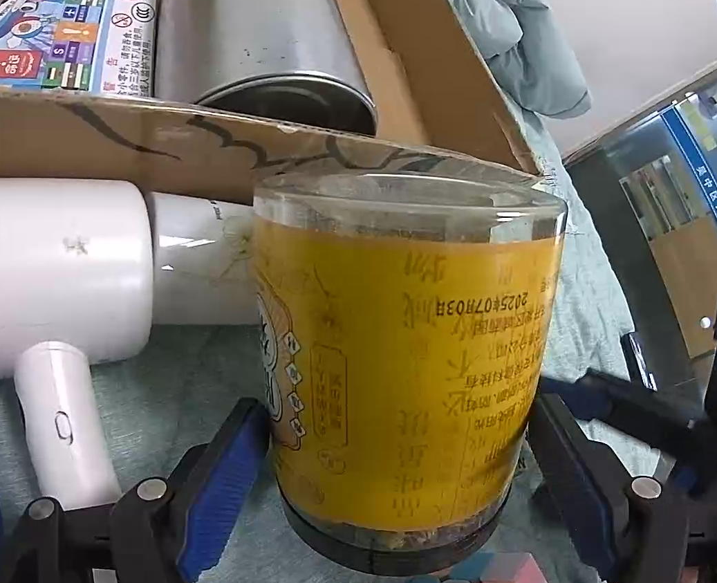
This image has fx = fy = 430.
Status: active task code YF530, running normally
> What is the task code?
The task code is YF530.
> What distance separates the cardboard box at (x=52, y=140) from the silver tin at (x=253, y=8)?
Approximately 3.3 inches.
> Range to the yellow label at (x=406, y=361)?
Maybe 3.2 inches.
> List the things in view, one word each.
Jar, dryer, box, tin, gripper, fabric
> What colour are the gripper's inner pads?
Blue
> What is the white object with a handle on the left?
A hair dryer
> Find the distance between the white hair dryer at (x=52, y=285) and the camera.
Looks like 3.5 inches.
